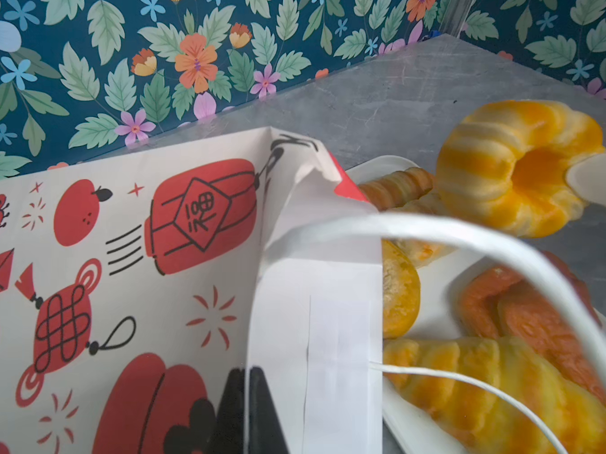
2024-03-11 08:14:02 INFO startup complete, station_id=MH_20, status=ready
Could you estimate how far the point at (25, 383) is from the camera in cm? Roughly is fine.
12
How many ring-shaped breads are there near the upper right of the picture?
There is one ring-shaped bread.
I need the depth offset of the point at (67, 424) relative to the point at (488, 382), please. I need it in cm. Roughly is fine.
-11
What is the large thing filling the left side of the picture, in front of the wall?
A white box or bag with red drawings
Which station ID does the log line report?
The log line reports station ID MH_20.
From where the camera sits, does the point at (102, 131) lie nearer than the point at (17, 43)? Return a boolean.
False
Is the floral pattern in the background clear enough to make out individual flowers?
Yes, the individual flowers and leaves can be made out.
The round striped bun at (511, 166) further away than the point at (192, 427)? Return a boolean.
True
